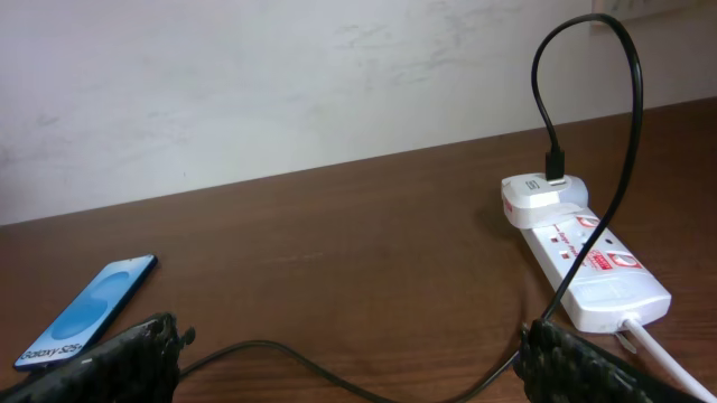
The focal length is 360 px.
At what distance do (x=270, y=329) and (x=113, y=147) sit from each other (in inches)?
19.80

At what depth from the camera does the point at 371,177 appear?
1.839ft

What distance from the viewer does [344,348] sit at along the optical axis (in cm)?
29.7

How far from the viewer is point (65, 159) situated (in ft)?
2.12

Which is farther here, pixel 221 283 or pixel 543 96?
pixel 543 96

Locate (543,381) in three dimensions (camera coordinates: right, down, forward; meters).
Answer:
(0.045, 0.043, 0.086)

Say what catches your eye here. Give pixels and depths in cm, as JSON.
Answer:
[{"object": "pale wall", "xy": [281, 78], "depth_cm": 56.8}, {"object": "black plug", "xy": [555, 177], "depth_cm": 34.2}, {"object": "strip", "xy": [614, 293], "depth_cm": 26.1}]

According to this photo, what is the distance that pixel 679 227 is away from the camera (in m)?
0.34

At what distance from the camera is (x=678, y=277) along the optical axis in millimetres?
289

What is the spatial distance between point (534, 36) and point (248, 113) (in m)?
0.45

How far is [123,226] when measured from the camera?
59.3 centimetres

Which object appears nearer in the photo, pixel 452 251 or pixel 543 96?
pixel 452 251

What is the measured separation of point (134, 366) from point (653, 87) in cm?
72.8

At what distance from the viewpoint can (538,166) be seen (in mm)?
487

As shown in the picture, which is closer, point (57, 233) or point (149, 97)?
point (149, 97)

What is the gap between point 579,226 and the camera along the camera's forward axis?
323mm

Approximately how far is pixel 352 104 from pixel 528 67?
27.4cm

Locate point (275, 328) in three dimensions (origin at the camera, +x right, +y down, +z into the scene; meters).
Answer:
(-0.073, 0.117, 0.332)
